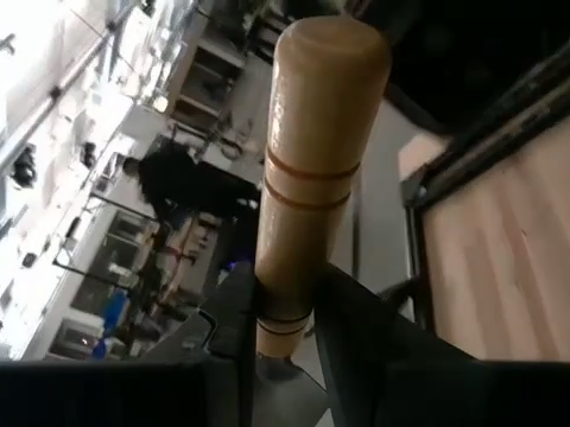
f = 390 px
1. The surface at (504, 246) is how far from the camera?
Around 49.2 centimeters.
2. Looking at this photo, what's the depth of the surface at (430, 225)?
63.0 centimeters from the camera.
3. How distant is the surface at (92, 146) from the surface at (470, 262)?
I'd say 435.7 centimeters.
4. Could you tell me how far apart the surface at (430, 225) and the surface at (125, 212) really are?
It comes to 415.5 centimeters.
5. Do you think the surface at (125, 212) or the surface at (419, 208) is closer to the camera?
The surface at (419, 208), by the look of it.
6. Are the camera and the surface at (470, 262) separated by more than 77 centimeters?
No.
